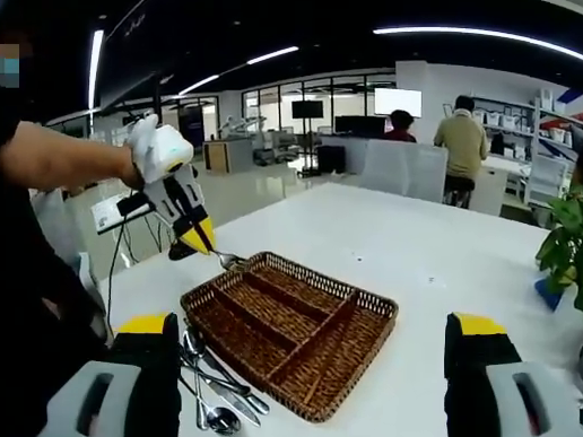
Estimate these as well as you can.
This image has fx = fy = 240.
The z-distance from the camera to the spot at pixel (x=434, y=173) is 101 cm.
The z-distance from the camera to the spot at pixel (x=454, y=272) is 54 cm.
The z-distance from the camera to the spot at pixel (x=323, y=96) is 548 cm.
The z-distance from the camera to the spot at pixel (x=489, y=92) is 299 cm.
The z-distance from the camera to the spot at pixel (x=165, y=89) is 506 cm.
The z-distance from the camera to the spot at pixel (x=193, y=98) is 544 cm.
